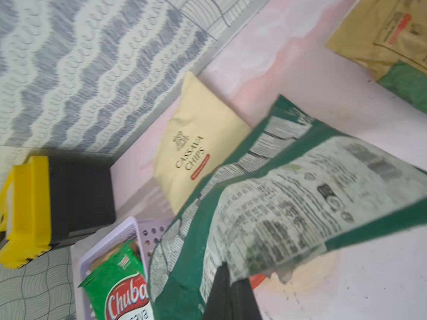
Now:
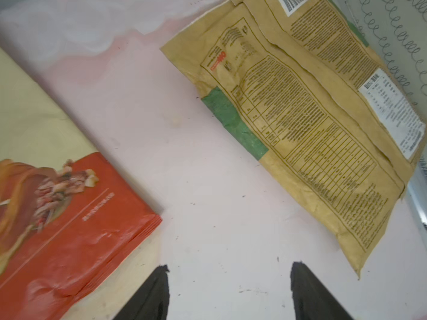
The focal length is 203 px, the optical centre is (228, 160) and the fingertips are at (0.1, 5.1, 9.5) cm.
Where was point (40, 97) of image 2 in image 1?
[233, 117]
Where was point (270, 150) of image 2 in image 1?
out of view
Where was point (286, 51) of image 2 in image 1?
out of view
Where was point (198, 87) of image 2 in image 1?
[373, 68]
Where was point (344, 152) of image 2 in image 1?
out of view
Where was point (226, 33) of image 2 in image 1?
out of view
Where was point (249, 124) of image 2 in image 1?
out of view
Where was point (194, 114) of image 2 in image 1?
[367, 101]
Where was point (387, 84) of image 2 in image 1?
out of view
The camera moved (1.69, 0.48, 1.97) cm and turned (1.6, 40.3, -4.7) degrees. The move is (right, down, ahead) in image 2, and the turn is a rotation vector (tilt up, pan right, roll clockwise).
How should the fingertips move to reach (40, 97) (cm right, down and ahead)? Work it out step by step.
In image 1: (233, 117)
Lens distortion: small
With the camera's turn undone = (233, 117) rotated by (-1.6, -40.3, 4.7) degrees = (70, 106)
Parallax in x = 70 - 40 = 30 px
Pixels from centre = 70 - 228 = -158 px
Depth = (focal length * move right - pixels from centre * move ahead) / parallax = (203 * 1.69 - (-158) * 1.97) / 30 = (343.07 - (-311.26)) / 30 = 654.33 / 30 = 21.8 cm
Right of the camera ≈ -20.2 cm
Down from the camera ≈ -6.3 cm
Offset = (right, down, depth) - fingertips = (-20.2, -6.3, 21.8) - (0.1, 5.1, 9.5) = (-20.3, -11.4, 12.3) cm
Would closing now pinch that exact spot? no
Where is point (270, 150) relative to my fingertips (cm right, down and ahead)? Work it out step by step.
In image 1: out of view, so can't triangulate
Depth ≈ 20.7 cm
Right of the camera = (x - centre x) * depth / focal length = (270 - 228) * 20.7 / 203 = 4.3 cm
Down from the camera = (y - centre y) * depth / focal length = (150 - 160) * 20.7 / 203 = -1.0 cm
Offset = (right, down, depth) - fingertips = (4.3, -1.0, 20.7) - (0.1, 5.1, 9.5) = (4.2, -6.1, 11.2) cm
Would closing now pinch that exact spot? no
